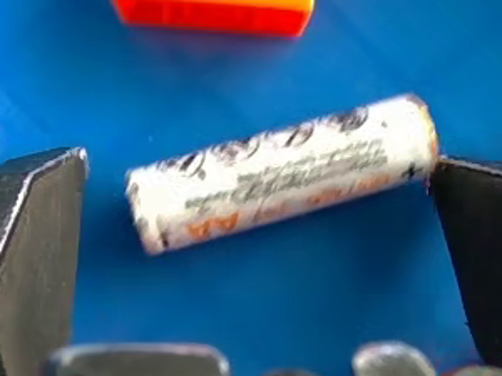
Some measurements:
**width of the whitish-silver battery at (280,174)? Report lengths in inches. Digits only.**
0.5

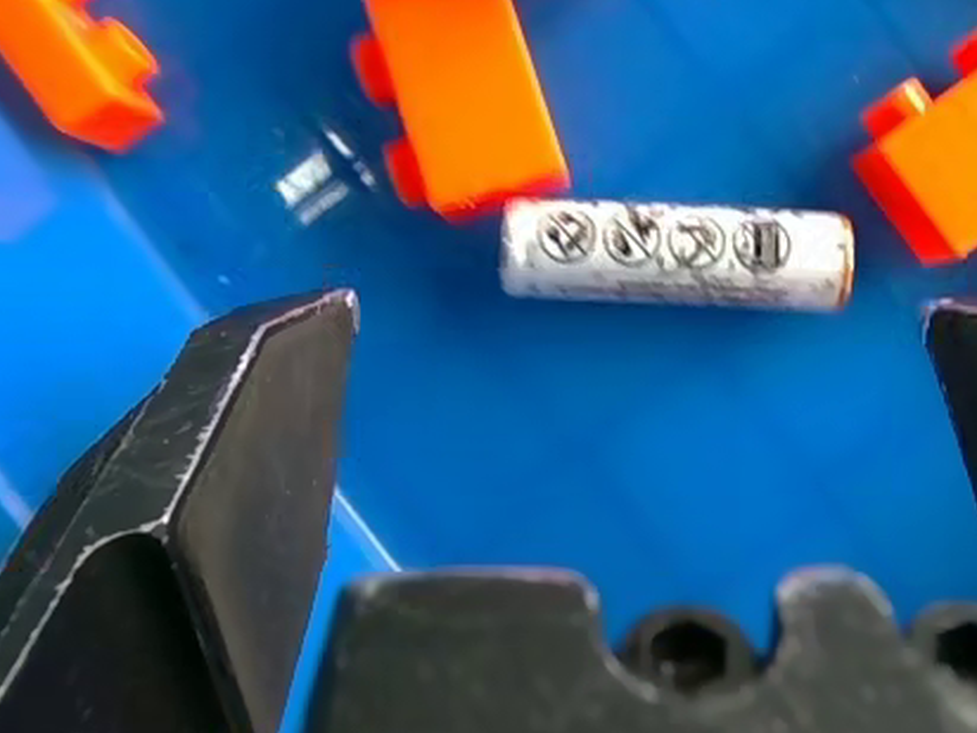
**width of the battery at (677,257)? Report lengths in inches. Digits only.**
0.6

